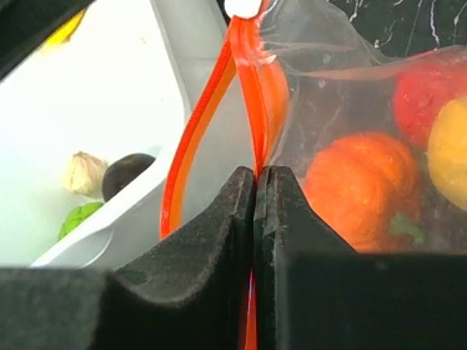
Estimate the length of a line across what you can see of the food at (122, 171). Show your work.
Actual size ≈ 5.3 cm
Edge pixels: (101, 189), (144, 153)
Size in pixels = √((144 − 101)² + (189 − 153)²) = 56 px
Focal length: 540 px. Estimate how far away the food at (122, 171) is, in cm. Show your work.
Depth = focal length × actual size ÷ size in pixels = 540 × 5.3 ÷ 56 = 51.1 cm
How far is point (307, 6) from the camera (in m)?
0.228
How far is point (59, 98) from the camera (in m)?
0.667
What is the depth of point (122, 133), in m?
0.593
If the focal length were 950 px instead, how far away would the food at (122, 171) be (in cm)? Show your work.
Depth = focal length × actual size ÷ size in pixels = 950 × 5.3 ÷ 56 = 89.9 cm
